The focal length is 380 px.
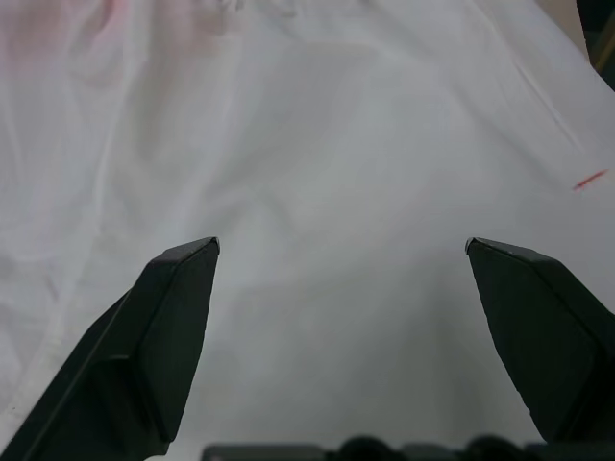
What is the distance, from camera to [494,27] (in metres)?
0.202

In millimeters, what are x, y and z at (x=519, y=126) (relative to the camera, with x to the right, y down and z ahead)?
(93, -47, 167)

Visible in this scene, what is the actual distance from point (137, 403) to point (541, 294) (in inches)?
2.94

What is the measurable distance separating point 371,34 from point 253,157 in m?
0.104

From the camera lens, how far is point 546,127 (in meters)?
0.165

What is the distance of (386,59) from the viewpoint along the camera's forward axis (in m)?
0.202

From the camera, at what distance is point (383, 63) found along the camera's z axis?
0.201 metres

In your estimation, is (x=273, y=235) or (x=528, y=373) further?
(x=273, y=235)

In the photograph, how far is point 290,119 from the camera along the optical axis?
0.189m

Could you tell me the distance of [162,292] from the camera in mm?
67

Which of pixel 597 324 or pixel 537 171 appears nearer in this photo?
pixel 597 324

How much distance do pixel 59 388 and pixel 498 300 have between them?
3.44 inches

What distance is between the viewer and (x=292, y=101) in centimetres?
19.5

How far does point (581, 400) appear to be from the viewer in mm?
62

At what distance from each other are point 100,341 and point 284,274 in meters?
0.090

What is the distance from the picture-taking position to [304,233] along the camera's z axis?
157 millimetres

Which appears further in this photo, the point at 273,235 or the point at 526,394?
the point at 273,235

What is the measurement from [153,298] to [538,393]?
7.4 centimetres

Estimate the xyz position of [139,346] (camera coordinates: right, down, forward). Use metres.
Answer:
(-0.026, 0.018, 0.058)

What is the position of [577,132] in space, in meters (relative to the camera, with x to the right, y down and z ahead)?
(0.115, -0.043, 0.162)
